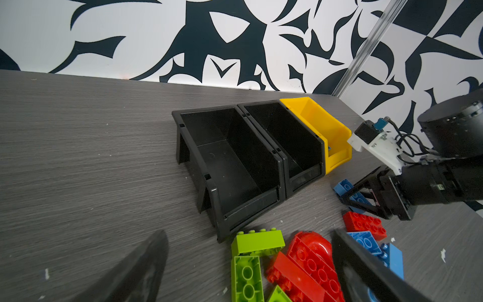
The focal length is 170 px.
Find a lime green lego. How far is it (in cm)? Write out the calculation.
Position in the image: (247, 286)
Edges: (231, 279), (261, 278)
Apparent size = √((261 − 231)² + (279 − 278)²) = 30 px
Real size ≈ 3.5 cm
Distance = focal length × real size ÷ apparent size = 170 × 3.5 ÷ 30 = 19.8 cm
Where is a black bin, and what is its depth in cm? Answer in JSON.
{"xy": [234, 161], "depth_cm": 33.3}
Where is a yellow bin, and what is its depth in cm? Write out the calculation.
Position in the image: (331, 130)
Edges: (304, 97), (344, 162)
Apparent size = √((344 − 304)² + (162 − 97)²) = 76 px
Real size ≈ 18.8 cm
Distance = focal length × real size ÷ apparent size = 170 × 18.8 ÷ 76 = 42.1 cm
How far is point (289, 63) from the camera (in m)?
0.630
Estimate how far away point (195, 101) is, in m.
0.439
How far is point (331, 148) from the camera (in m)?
0.439
